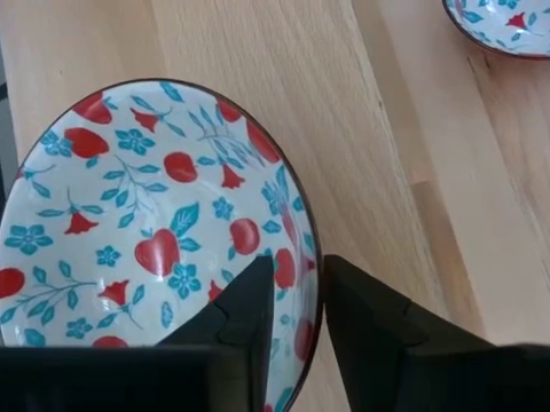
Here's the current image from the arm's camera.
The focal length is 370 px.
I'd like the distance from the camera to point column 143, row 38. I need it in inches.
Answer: It's 7.1 in away.
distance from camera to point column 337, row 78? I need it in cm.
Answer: I'd estimate 14.8 cm.
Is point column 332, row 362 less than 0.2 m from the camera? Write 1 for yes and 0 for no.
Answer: 1
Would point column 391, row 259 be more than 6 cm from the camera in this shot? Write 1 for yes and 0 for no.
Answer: 1
